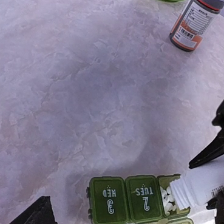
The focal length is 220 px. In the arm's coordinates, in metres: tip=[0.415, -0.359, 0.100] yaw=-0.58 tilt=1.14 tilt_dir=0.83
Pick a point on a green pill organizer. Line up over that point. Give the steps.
Green pill organizer: pixel (126, 200)
Spot straight below the gripper: (107, 220)
Gap right in the image ≈ 0.016 m
Gap up in the image ≈ 0.018 m
Image right, in the arm's axes = (cos(yaw), sin(yaw)) = (cos(-0.58), sin(-0.58)) = (0.836, -0.548)
Image up, in the arm's axes = (-sin(yaw), cos(yaw)) = (0.548, 0.836)
Move = gap right × image right + gap up × image up = 0.016 × (0.836, -0.548) + 0.018 × (0.548, 0.836) = (0.023, 0.006) m
Goal = tip + move = (0.415, -0.359) + (0.023, 0.006) = (0.438, -0.353) m
Distance to move = √(0.023² + 0.006²) = 0.024 m
Already lined up (within 0.02 m)? 0.024 ≥ 0.02, so no
